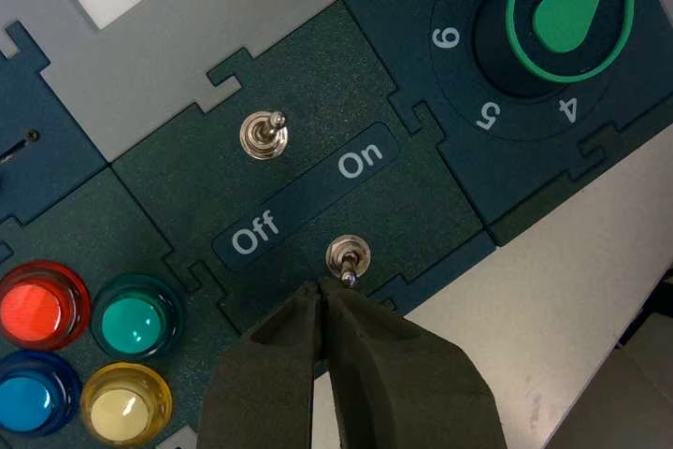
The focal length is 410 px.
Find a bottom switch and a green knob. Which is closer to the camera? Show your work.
Bottom switch: at (347, 257), depth ~ 15.1 cm
Green knob: at (565, 27), depth ~ 12.6 cm
Comparison: 12.6 < 15.1
Closer to the camera: green knob
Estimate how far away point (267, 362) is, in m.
0.08
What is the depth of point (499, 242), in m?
0.16
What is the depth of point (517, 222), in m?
0.15
